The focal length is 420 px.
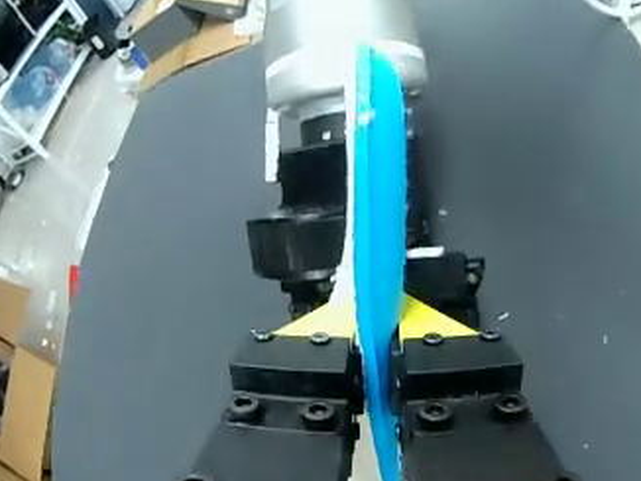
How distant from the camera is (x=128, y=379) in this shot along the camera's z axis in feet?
1.22

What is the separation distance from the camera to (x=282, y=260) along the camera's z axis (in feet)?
0.60

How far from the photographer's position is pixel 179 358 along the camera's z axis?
14.14 inches

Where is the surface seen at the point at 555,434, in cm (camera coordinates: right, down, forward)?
(14.0, 13.6, 21.7)

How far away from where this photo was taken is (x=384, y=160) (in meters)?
0.09

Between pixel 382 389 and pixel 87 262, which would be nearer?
pixel 382 389

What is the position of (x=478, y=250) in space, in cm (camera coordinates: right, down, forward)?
(11.5, 1.0, 29.2)

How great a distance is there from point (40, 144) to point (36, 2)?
1127 millimetres

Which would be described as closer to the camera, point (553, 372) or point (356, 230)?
point (356, 230)

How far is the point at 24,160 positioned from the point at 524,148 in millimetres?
3308

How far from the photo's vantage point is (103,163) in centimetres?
206.8

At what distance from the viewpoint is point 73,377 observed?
40.5 centimetres

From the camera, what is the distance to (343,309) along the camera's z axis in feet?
0.36

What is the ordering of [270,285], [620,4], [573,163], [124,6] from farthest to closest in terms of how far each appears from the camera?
[124,6] → [620,4] → [270,285] → [573,163]

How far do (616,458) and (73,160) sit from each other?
278.0cm

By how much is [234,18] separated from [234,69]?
2.288 feet

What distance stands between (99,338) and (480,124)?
0.45 meters

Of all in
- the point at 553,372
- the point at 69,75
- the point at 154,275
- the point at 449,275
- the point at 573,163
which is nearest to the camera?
the point at 449,275

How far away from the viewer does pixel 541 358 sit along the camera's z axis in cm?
24.1

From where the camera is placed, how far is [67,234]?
1.94 meters

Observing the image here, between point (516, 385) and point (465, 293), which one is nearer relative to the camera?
point (516, 385)

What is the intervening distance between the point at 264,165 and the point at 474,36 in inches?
10.39

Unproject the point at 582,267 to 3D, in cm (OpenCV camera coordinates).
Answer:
(18.0, 2.8, 25.1)
